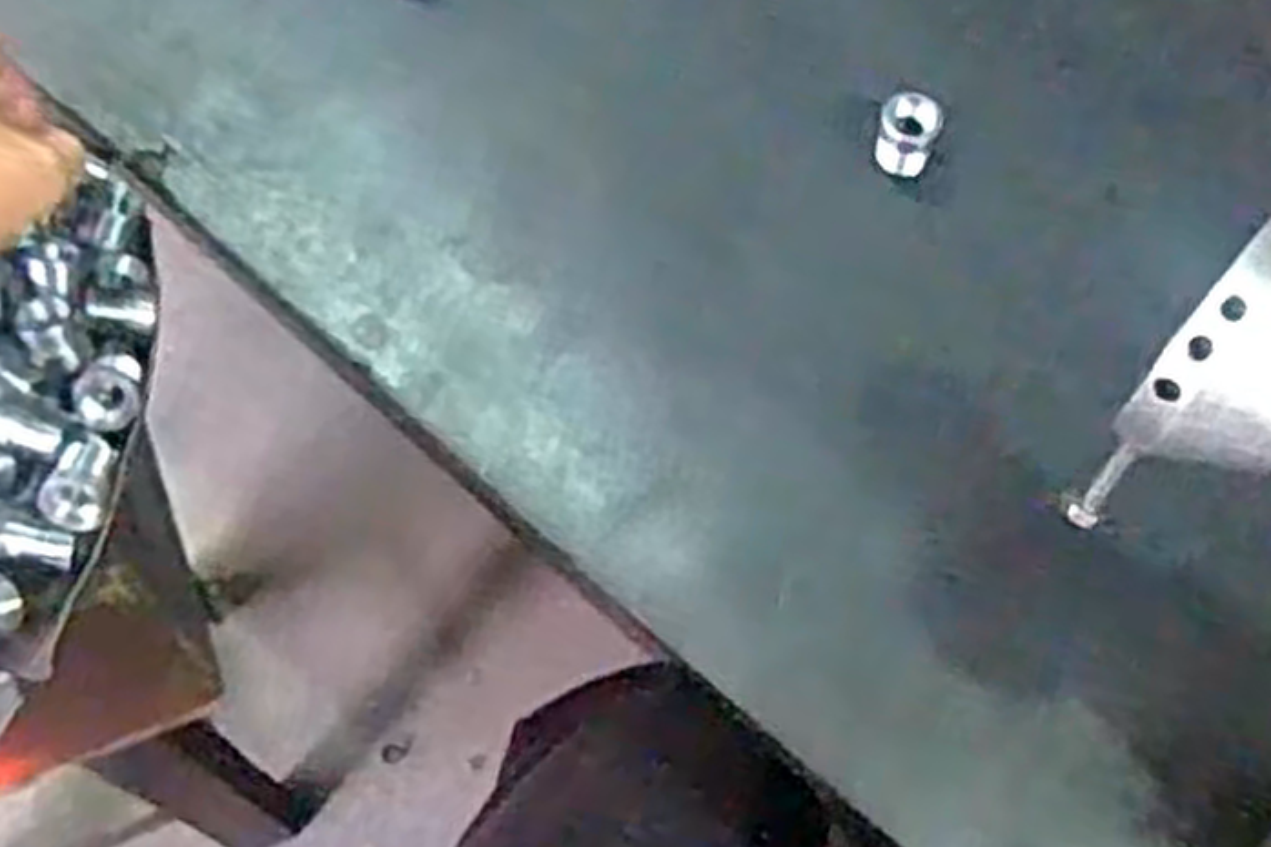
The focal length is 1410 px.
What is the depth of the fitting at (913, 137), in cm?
48.7
